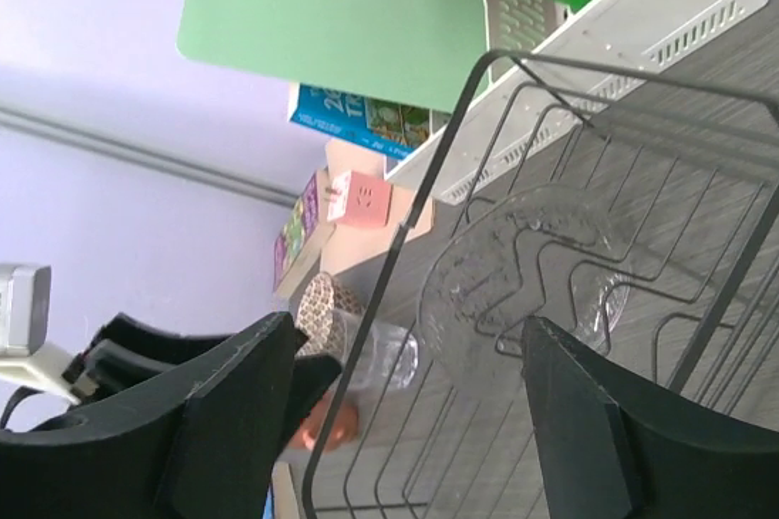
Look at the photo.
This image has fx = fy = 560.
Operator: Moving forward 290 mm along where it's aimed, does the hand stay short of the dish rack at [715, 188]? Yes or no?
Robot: no
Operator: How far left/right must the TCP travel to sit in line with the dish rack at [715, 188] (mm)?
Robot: right: 188
